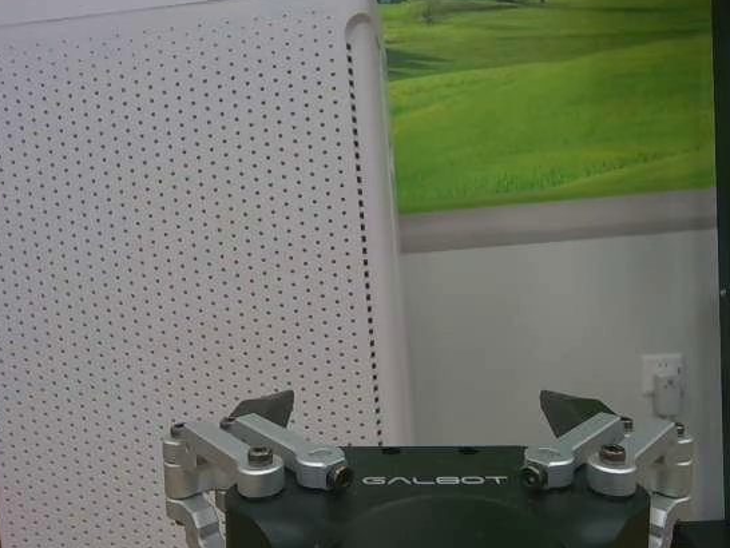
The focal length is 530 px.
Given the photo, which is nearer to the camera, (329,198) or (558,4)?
(329,198)

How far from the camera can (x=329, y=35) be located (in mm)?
607

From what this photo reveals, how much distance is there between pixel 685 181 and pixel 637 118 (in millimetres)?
162

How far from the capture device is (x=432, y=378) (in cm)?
115.1

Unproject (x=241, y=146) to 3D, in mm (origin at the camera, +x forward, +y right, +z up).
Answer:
(629, -145, 150)

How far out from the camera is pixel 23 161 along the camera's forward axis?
665mm

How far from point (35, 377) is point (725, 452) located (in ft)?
3.818

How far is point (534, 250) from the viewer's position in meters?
1.096

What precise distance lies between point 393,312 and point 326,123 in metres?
0.237

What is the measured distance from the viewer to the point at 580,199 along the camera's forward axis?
3.522ft

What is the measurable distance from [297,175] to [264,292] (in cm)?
14.4

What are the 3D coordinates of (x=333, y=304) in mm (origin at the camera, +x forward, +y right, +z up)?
(629, -37, -36)

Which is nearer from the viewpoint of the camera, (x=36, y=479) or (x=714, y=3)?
(x=36, y=479)

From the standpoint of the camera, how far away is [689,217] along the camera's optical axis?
1045 millimetres

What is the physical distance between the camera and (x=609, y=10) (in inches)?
40.80

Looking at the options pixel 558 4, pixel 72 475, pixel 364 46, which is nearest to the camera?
pixel 364 46

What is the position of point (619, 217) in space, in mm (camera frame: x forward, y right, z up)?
(1065, 527, 118)

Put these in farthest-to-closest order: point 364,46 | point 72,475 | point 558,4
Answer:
point 558,4, point 72,475, point 364,46

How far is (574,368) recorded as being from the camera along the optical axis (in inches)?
43.48

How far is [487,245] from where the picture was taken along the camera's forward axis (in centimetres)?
110.8

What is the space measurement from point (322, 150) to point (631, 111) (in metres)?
0.753

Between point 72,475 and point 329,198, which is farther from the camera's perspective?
point 72,475

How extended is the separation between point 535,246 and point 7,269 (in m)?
0.909
